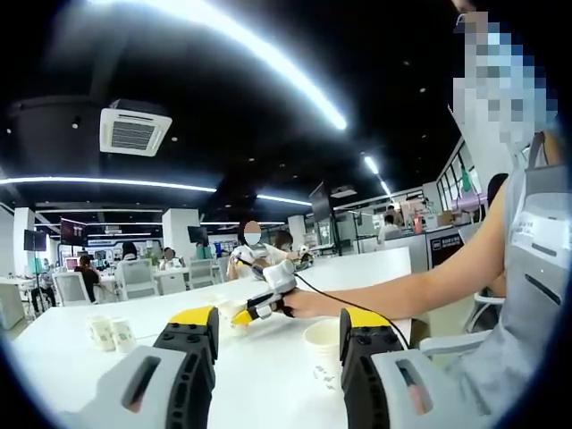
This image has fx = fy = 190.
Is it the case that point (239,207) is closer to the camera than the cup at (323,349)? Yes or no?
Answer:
No
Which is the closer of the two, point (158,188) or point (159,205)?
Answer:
Point (158,188)
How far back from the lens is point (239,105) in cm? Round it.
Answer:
203 centimetres
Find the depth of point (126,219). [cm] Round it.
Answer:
477 centimetres
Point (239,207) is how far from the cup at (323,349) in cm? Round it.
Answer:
584 centimetres
